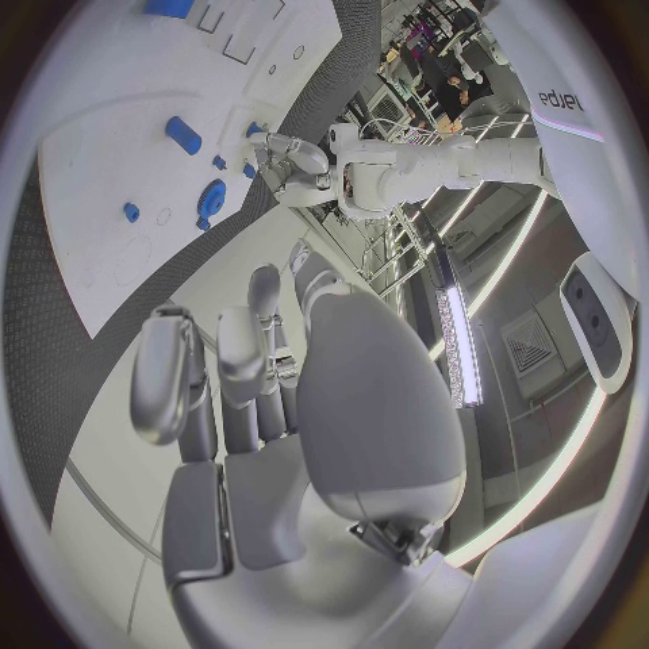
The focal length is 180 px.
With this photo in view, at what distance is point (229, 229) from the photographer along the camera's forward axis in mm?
449

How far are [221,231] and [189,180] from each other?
23.9cm

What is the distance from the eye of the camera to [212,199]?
248 millimetres

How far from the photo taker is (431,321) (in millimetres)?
2427

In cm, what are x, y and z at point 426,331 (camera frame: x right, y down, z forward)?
(163.9, 8.3, 247.2)

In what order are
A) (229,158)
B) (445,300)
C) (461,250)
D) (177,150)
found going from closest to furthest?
(177,150), (229,158), (445,300), (461,250)

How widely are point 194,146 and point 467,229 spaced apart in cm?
383.4

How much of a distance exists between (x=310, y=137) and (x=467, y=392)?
2.703 feet

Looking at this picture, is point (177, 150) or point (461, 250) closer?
point (177, 150)

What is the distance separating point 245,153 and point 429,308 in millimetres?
2915

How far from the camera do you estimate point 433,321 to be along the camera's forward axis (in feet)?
7.91

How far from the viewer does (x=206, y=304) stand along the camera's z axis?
96.6 centimetres

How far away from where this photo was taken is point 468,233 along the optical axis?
95.06 inches

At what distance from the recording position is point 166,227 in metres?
0.20

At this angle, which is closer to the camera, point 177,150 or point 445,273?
point 177,150

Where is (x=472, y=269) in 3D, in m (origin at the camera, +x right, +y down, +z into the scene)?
(2.486, -0.713, 2.264)

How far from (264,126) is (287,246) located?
106.5 cm

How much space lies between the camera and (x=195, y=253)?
13.71 inches

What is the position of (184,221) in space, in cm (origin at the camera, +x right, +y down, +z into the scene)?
(-21.5, -13.5, 23.2)

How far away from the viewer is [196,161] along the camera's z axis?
6.75 inches

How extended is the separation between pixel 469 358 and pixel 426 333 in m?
2.29

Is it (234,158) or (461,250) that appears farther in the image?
(461,250)

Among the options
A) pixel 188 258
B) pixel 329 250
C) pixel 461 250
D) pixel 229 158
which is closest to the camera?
pixel 229 158
